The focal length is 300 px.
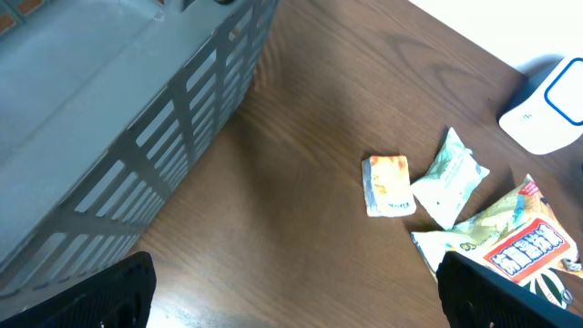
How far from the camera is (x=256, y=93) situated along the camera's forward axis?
1.277ft

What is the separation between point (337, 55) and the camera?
0.435 metres

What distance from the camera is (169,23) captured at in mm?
89

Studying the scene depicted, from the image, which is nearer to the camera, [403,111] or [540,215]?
[540,215]

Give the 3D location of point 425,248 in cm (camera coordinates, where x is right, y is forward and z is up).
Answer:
(16.6, 36.9, -10.5)

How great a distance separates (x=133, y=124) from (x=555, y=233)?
1.395ft

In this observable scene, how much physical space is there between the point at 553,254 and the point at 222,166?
384 millimetres

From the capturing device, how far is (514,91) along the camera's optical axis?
19.52 inches

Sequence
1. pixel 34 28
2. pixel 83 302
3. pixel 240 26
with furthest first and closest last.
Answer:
pixel 34 28 > pixel 240 26 > pixel 83 302

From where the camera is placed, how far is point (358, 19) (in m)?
0.464

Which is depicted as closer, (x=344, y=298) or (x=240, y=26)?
(x=240, y=26)

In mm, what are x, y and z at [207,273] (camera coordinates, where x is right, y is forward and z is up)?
(-93, 317, -117)

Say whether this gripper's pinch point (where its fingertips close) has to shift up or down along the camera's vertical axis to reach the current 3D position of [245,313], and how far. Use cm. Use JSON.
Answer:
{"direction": "down", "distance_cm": 12.6}

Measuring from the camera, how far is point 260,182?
358 mm

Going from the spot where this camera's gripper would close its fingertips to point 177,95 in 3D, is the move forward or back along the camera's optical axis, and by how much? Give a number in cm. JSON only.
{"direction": "forward", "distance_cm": 3.7}

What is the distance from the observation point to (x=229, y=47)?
0.164 meters

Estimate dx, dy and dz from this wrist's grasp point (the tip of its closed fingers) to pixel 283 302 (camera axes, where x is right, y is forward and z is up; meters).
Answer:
(-0.010, 0.231, -0.118)

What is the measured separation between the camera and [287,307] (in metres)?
0.325

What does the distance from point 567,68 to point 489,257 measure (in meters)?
0.301

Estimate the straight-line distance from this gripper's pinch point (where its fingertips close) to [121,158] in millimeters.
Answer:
80

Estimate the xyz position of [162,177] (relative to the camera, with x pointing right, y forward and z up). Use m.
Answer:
(-0.093, 0.210, -0.009)

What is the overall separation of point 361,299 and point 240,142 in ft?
0.775

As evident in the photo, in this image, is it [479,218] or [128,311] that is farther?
[479,218]

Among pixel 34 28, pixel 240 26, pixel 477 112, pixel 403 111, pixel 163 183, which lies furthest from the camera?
pixel 477 112

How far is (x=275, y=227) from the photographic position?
1.137 feet

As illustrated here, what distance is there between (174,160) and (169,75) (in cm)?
13.6

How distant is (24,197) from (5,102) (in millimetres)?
325
